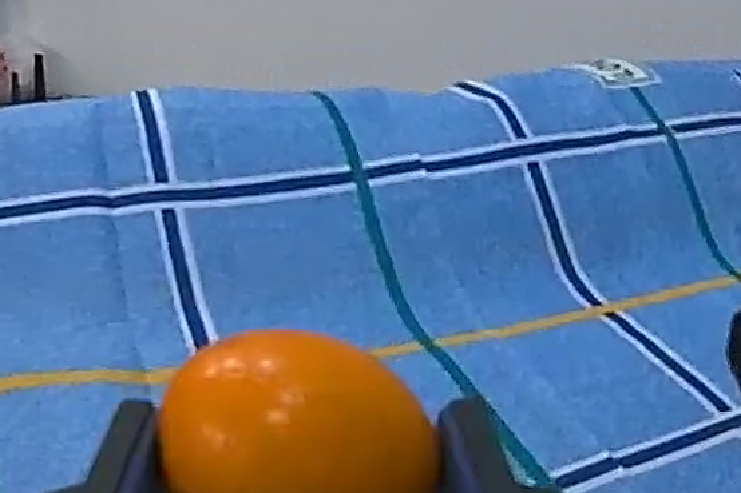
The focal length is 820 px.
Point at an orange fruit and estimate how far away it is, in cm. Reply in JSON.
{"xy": [297, 450], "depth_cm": 9.9}
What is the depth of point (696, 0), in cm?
109.3
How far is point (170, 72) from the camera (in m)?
1.52
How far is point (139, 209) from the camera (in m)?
0.31
